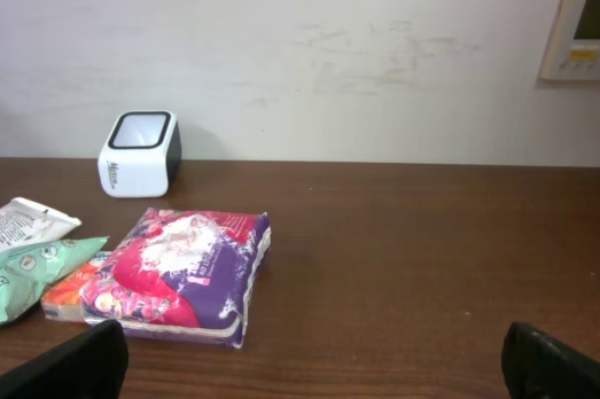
Query: After giving the photo a quarter turn to the right, is the gripper below or above the mint pouch?
Result: Below
Query: Would turning the camera right reduce the error in centring the mint pouch?
Result: No
Query: If the left half of the photo were blacked out, could you still see the red-and-purple pack?
Result: No
